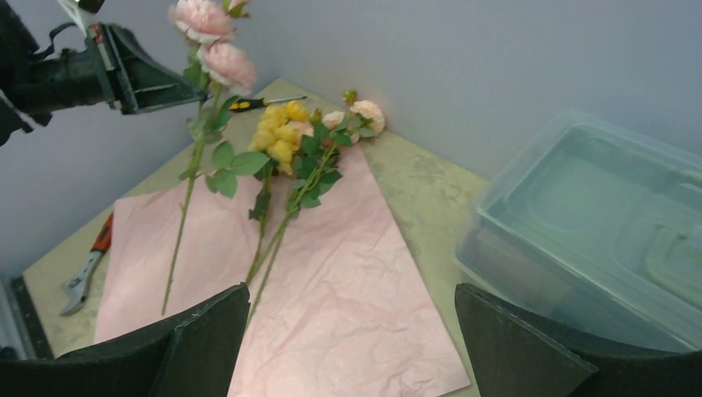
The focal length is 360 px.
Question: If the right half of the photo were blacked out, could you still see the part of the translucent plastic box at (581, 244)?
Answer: No.

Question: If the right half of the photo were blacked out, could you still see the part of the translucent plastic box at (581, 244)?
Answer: No.

